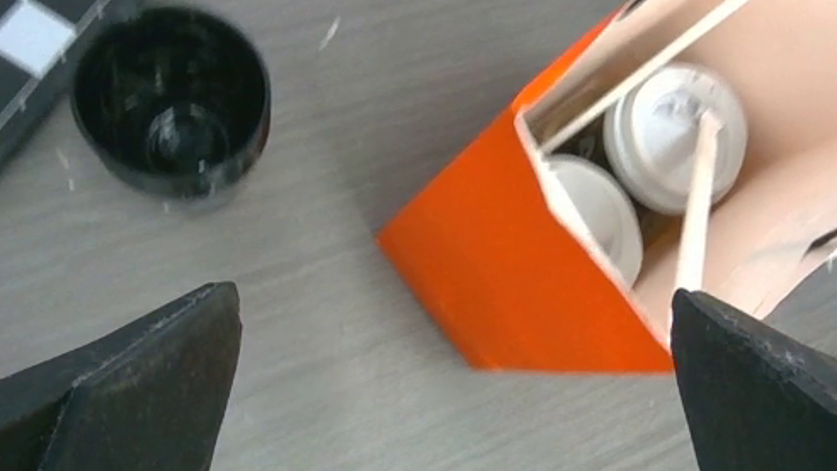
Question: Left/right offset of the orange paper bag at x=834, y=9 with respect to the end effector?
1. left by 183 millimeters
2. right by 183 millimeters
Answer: 2. right by 183 millimeters

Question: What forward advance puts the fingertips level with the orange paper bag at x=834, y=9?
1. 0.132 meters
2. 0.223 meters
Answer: 2. 0.223 meters

